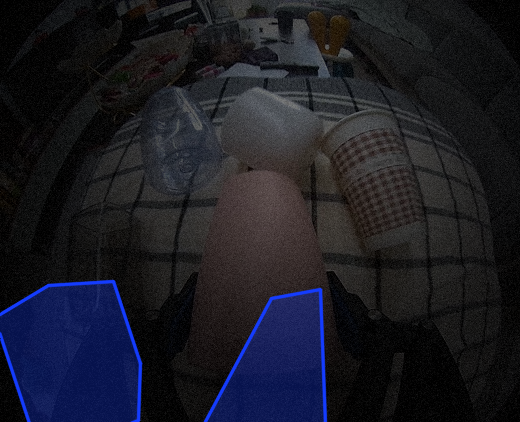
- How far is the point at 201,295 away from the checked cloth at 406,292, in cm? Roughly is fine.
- 16 centimetres
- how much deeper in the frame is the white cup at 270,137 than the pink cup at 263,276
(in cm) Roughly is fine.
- 5 centimetres
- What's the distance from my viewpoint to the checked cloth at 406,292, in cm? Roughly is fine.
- 13 centimetres
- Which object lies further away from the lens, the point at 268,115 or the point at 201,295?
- the point at 268,115
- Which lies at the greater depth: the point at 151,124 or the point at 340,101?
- the point at 340,101
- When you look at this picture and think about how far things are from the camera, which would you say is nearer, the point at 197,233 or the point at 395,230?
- the point at 395,230
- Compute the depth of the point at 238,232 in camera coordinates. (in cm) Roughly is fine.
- 9 centimetres
